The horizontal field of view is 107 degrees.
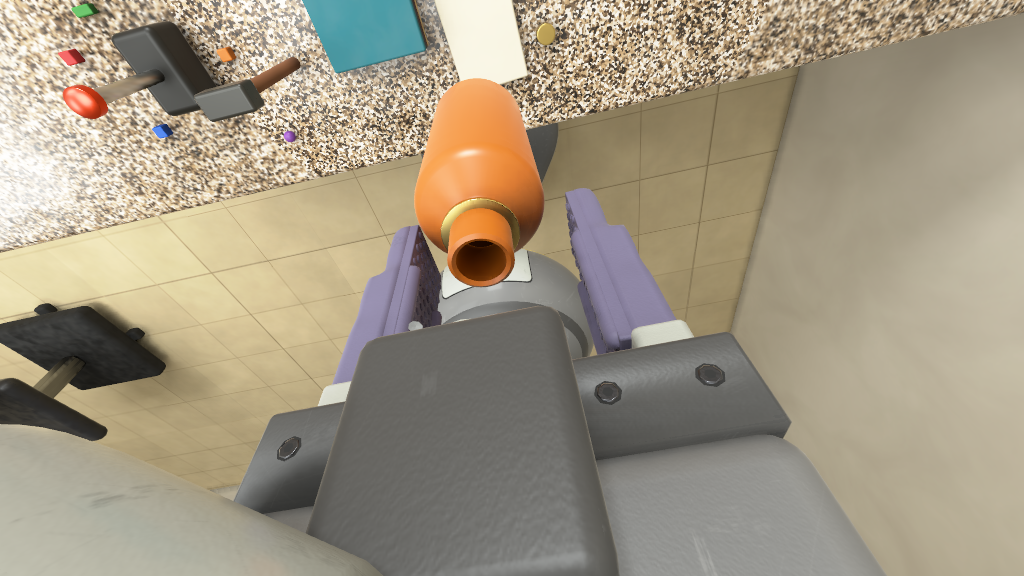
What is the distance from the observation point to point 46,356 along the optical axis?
2003 mm

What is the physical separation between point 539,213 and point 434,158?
0.041 m

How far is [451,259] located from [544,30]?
548 mm

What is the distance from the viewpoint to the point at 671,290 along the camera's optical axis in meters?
2.175

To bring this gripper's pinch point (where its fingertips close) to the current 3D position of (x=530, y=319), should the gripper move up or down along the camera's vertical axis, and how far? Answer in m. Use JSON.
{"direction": "down", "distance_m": 0.025}

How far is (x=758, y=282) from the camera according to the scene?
2.017 m

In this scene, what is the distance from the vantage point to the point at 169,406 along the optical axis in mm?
2569

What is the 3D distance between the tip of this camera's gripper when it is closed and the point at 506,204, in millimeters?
31

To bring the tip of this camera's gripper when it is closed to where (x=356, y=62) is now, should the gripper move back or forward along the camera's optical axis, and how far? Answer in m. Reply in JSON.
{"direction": "forward", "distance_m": 0.359}

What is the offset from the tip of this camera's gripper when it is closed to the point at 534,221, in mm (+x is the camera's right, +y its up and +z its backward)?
(14, 3, 17)

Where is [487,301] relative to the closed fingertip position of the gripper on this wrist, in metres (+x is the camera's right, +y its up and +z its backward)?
(-0.032, -0.041, -0.422)

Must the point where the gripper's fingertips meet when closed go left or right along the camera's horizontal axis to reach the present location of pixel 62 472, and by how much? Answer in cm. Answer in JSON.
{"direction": "left", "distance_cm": 2.7}

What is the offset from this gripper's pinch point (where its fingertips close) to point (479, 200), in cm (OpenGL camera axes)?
(-0.5, 0.6, 3.8)

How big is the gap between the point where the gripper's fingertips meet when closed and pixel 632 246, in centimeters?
6.1

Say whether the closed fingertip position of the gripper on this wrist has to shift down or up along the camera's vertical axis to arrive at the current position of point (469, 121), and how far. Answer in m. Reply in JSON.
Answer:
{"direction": "up", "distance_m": 0.041}

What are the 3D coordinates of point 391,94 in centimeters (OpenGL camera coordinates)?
(-18.4, 29.6, -58.5)

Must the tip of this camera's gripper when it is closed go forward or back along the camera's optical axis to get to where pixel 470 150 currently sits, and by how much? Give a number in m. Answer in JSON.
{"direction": "back", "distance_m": 0.033}

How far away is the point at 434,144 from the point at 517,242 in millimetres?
49

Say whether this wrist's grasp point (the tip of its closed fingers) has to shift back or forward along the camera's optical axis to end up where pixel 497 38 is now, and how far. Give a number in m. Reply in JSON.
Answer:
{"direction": "forward", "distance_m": 0.380}

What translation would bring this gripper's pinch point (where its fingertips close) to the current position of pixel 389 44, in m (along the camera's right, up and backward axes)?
(-0.157, 0.302, -0.349)
